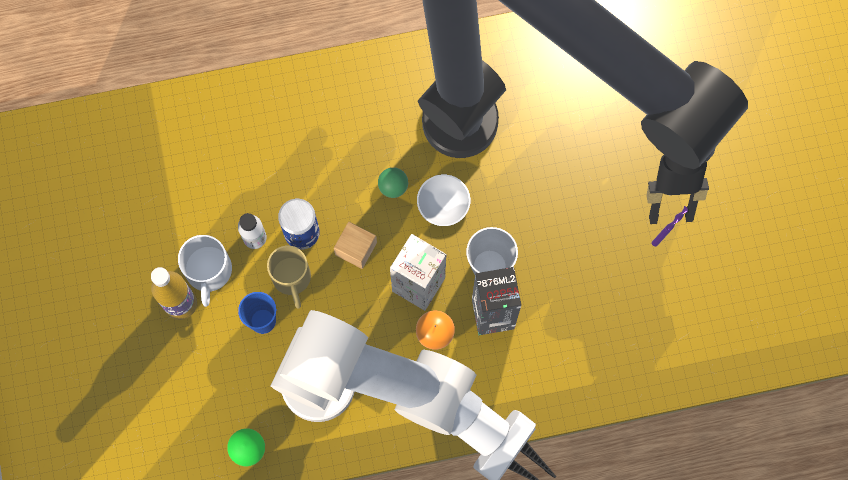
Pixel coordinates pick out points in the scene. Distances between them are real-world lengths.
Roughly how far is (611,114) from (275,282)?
71.3 centimetres

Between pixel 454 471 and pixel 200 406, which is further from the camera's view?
pixel 454 471

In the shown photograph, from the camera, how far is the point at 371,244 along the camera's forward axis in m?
2.82

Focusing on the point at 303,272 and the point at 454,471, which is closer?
the point at 303,272

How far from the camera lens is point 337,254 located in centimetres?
285.2

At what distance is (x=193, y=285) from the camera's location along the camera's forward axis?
2.83m

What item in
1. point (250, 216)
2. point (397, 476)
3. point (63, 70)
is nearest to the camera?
point (250, 216)

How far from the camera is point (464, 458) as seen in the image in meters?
3.53

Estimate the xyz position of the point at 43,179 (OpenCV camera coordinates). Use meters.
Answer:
(-0.714, -0.113, 2.907)

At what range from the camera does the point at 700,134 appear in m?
2.25

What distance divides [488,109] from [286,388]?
0.62m

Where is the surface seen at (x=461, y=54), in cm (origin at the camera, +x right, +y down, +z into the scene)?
(6.1, -30.2, 252.1)

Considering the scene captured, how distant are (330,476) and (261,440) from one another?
14.2cm

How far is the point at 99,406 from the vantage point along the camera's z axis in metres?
2.80

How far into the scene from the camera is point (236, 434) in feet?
8.97

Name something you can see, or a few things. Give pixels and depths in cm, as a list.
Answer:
- bottle [252,231]: 278.0 cm

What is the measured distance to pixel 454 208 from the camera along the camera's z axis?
288.7cm

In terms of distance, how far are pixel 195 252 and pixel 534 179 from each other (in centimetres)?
64.6
